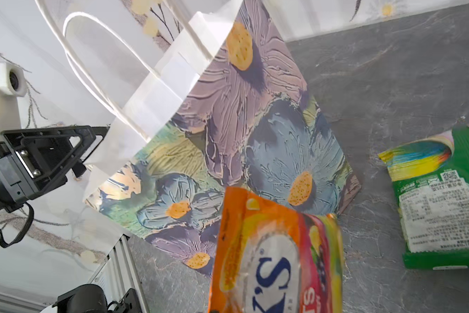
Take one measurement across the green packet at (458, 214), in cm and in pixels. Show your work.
Physical span ≈ 14.3 cm
Endpoints: (456, 127), (460, 268)
Span in the image = √((460 − 456)² + (268 − 127)²) = 141 px
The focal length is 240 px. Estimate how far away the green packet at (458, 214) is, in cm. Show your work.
Distance from the camera = focal length × physical span / span in the image = 240 × 14.3 / 141 = 24.3 cm
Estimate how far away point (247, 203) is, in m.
0.10
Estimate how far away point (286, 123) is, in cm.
20.3
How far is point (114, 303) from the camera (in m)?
0.54
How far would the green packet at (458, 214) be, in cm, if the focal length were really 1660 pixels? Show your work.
Distance from the camera = focal length × physical span / span in the image = 1660 × 14.3 / 141 = 168.4 cm
